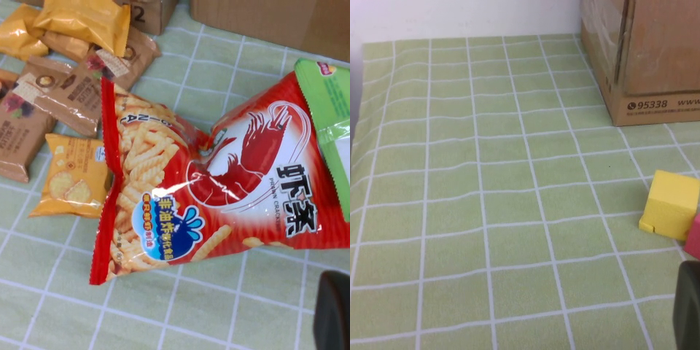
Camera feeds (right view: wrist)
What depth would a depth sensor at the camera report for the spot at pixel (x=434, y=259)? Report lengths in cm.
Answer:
approx. 34.7 centimetres
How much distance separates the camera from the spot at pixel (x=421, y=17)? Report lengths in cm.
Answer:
approx. 62.4 centimetres
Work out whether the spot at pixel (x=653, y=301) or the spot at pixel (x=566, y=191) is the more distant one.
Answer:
the spot at pixel (x=566, y=191)
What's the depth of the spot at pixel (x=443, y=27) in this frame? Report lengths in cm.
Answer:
approx. 63.5 centimetres
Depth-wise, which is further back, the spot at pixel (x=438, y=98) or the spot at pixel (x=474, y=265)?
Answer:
the spot at pixel (x=438, y=98)
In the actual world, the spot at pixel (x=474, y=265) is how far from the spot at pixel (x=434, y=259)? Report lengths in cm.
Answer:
approx. 3.2 centimetres
